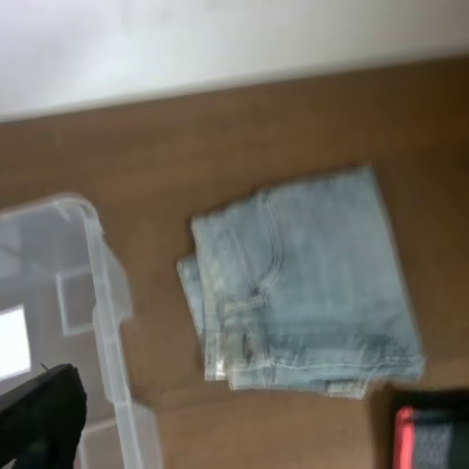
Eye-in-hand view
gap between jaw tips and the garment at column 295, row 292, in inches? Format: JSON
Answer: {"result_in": 14.0}
